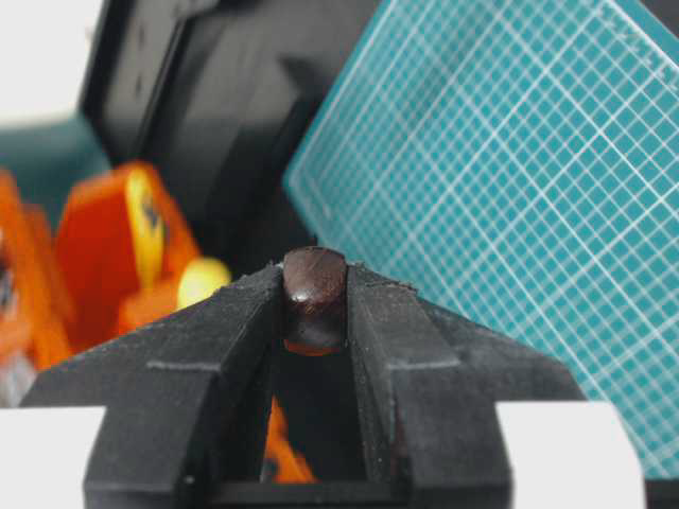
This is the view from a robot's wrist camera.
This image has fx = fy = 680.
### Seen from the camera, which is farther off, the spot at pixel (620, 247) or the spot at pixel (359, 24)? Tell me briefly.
The spot at pixel (359, 24) is more distant.

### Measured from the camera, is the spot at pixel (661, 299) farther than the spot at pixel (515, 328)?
no

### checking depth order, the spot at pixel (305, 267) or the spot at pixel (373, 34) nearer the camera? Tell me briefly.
Pretty sure it's the spot at pixel (305, 267).

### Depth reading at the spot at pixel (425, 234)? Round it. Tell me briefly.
Maybe 19 inches.

